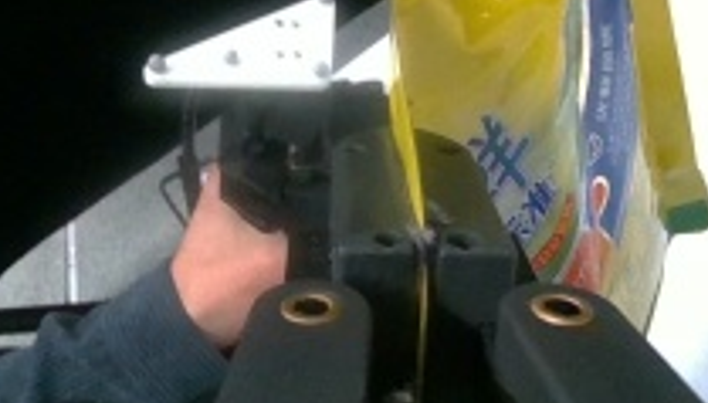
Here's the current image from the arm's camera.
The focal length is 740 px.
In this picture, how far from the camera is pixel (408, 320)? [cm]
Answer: 8.3 cm
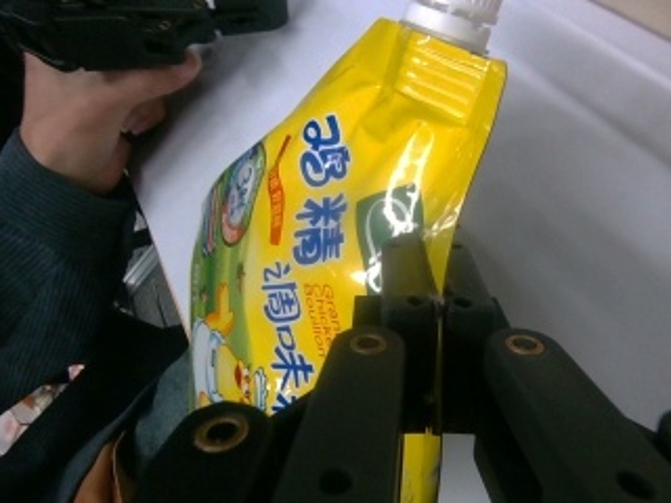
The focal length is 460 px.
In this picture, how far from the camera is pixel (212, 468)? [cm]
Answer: 5.2 cm
